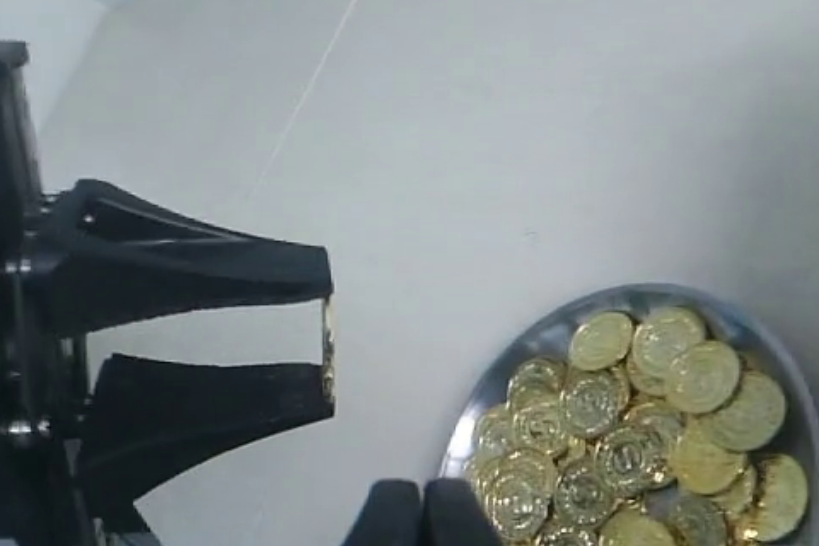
Operator: From the camera's view, to sweep the gold coin @ x=702, y=376 away from the gripper, do you sweep to the right?
Robot: yes
Operator: Would a sideways shift to the camera's right take the gripper away from or toward the gold coin @ x=702, y=376?
Robot: toward
